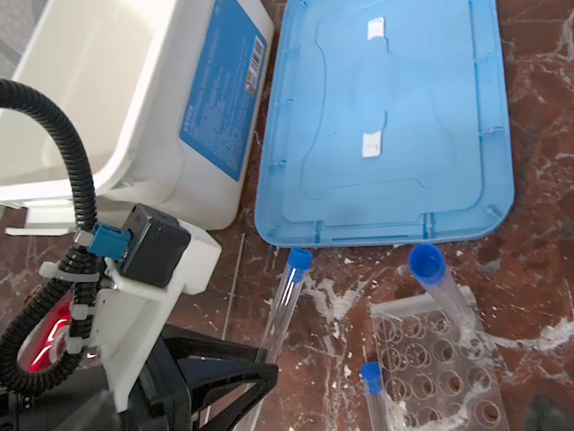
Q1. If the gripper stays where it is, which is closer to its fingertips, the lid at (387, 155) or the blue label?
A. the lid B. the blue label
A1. A

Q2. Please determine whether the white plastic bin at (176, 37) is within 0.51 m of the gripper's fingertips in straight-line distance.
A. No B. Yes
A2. B

